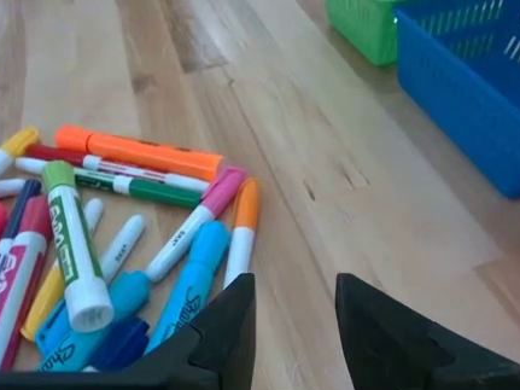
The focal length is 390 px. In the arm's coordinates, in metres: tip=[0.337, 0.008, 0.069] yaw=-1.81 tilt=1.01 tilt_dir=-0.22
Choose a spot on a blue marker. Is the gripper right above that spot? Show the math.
Blue marker: pixel (188, 297)
Spot straight below the gripper: (288, 376)
Offset right in the picture ≈ -0.046 m
Offset up in the picture ≈ 0.033 m
Picture right, in the arm's axes = (cos(yaw), sin(yaw)) = (cos(-1.81), sin(-1.81)) = (-0.237, -0.972)
Picture up, in the arm's axes = (-sin(yaw), cos(yaw)) = (0.972, -0.237)
Move = offset right × picture right + offset up × picture up = -0.046 × (-0.237, -0.972) + 0.033 × (0.972, -0.237) = (0.043, 0.037) m
Target = tip + move = (0.337, 0.008) + (0.043, 0.037) = (0.380, 0.045) m
Length of the move = √(0.043² + 0.037²) = 0.057 m
Lined up (within 0.02 m)? 0.057 ≥ 0.02, so no
